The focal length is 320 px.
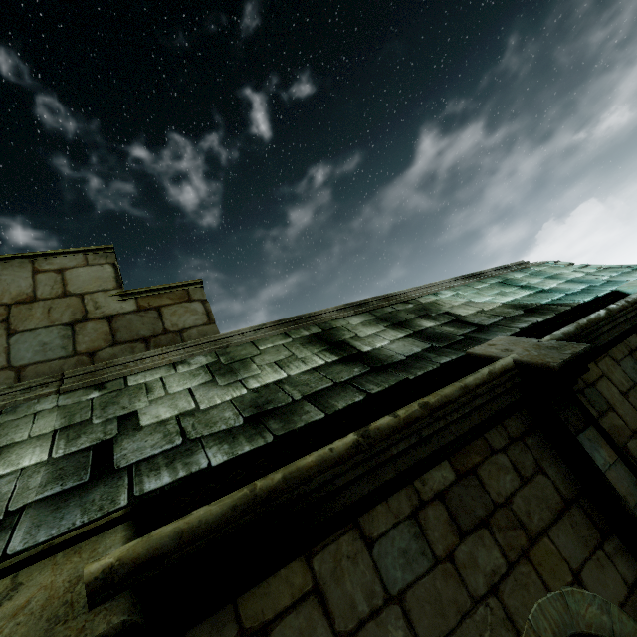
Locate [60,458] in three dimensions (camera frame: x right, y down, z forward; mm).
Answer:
(-1782, 965, 2197)

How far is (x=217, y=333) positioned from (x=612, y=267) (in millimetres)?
7938

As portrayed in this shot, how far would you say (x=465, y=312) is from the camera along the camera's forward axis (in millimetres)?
4508

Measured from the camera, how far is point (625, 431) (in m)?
3.15

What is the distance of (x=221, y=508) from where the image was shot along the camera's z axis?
5.17 ft

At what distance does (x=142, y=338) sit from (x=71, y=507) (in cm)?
224

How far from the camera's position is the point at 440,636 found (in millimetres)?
1789

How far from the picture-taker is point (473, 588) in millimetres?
1962

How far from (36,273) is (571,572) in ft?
19.1

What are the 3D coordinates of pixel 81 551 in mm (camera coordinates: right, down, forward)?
(-1181, 1161, 1585)

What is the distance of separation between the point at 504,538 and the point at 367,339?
2.15 meters

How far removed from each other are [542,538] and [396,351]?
1.84 m

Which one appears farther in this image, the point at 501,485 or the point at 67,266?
the point at 67,266

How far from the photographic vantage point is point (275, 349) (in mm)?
3590

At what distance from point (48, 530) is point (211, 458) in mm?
829

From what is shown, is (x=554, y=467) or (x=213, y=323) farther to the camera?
(x=213, y=323)

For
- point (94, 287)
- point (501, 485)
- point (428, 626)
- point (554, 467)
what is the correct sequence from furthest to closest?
point (94, 287)
point (554, 467)
point (501, 485)
point (428, 626)

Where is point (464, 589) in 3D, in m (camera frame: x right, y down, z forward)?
(0.89, 1.66, 1.95)

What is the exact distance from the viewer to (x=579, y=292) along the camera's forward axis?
508 centimetres

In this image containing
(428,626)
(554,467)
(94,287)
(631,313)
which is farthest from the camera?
(631,313)

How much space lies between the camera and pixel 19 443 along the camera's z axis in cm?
235

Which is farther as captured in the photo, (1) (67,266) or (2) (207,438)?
(1) (67,266)

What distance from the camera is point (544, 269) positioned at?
21.7 ft
